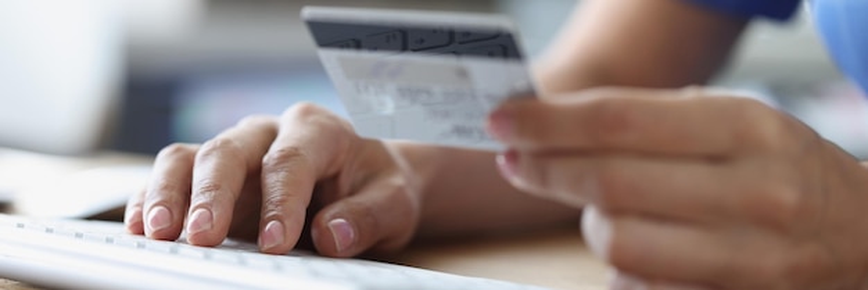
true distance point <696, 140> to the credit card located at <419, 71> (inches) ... 4.4
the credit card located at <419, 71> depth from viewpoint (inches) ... 29.7
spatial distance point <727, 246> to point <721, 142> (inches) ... 1.7
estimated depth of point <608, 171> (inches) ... 29.1
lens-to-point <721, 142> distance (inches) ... 29.2
